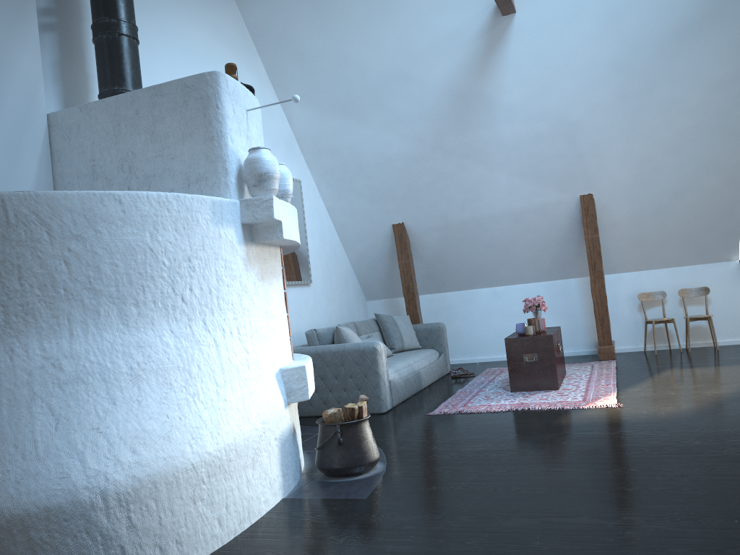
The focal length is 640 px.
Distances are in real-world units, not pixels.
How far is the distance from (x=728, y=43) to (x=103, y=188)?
18.0ft

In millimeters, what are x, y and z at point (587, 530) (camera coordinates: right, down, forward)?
(846, 984, 2489)

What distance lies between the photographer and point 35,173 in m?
3.71

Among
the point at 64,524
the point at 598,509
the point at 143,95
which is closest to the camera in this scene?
the point at 64,524

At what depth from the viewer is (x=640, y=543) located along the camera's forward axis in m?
2.32

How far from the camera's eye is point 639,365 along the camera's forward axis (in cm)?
656

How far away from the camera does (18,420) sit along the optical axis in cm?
240

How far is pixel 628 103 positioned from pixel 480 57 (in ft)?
5.05

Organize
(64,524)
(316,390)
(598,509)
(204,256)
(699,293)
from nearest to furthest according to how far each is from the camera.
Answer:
(64,524) < (598,509) < (204,256) < (316,390) < (699,293)

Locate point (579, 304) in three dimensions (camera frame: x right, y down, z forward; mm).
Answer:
(2580, 334, 7903)

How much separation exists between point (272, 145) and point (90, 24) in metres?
2.52

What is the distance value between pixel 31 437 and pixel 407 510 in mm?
1612

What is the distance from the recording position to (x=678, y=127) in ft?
21.0

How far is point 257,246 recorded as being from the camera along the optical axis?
11.8ft

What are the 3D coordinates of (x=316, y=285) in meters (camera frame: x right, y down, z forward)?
(-0.63, 0.10, 7.45)

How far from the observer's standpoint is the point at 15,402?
2448 millimetres

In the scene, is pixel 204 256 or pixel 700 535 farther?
pixel 204 256

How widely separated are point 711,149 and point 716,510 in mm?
4989

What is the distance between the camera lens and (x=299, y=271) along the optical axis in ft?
23.0

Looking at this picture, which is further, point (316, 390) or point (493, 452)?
point (316, 390)

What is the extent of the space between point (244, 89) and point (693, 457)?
315cm

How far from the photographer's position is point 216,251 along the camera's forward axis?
3.22 meters

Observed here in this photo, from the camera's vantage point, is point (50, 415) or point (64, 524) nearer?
point (64, 524)
